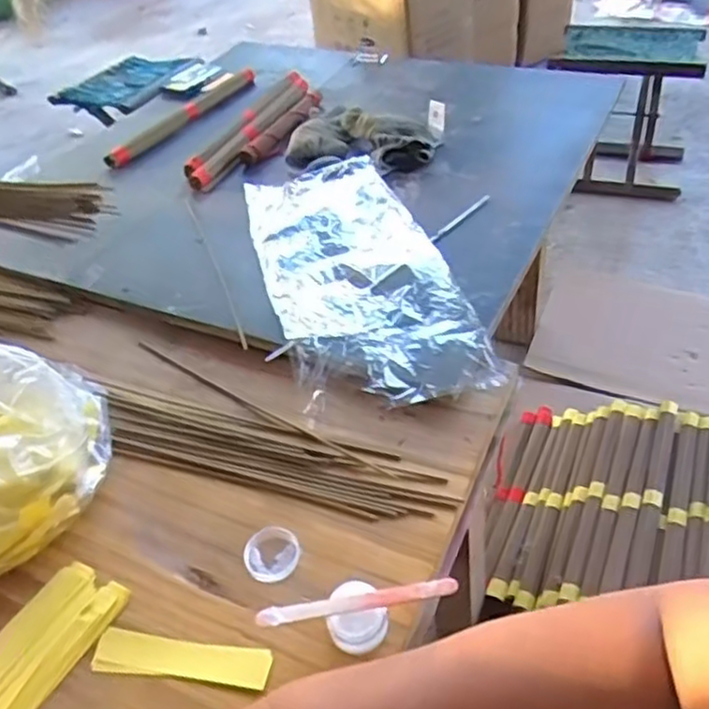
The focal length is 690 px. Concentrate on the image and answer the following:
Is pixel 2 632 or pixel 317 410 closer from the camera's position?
pixel 2 632

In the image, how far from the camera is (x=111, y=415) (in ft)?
1.96

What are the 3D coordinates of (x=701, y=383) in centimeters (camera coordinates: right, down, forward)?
(55.0, 4.5, 109.6)

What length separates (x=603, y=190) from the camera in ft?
4.87

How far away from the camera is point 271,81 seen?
1075mm

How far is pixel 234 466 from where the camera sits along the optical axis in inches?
21.61

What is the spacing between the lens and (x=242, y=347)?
2.086ft

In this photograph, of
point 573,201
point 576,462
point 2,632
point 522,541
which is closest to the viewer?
point 2,632

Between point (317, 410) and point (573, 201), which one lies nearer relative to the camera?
point (317, 410)

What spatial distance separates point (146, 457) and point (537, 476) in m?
0.64

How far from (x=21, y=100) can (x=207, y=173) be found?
1908 millimetres

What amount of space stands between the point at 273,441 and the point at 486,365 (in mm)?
186

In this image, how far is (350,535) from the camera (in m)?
0.50

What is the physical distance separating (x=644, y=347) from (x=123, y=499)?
0.90 metres

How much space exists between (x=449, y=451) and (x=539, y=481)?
53.8 centimetres

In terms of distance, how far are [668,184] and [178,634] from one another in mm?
1420

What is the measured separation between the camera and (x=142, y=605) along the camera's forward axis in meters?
0.48

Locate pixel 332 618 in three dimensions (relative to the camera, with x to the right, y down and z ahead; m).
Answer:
(-0.014, 0.159, 0.432)

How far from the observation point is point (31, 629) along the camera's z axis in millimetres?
464

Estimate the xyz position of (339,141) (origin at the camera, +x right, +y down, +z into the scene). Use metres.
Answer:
(-0.019, -0.270, 0.861)

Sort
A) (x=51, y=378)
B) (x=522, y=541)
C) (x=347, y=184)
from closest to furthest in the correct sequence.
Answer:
(x=51, y=378), (x=347, y=184), (x=522, y=541)

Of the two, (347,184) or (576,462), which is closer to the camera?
(347,184)

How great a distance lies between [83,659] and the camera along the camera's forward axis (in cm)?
45.3
